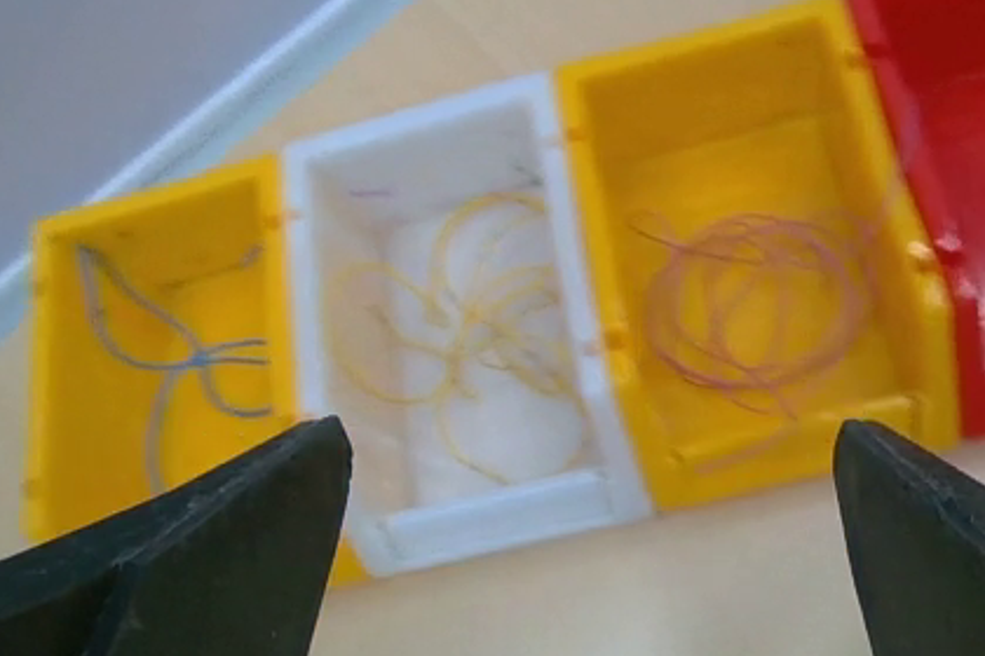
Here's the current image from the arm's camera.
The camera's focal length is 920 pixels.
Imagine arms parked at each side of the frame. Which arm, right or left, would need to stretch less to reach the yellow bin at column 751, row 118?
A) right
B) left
A

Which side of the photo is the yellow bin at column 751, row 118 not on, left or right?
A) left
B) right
A

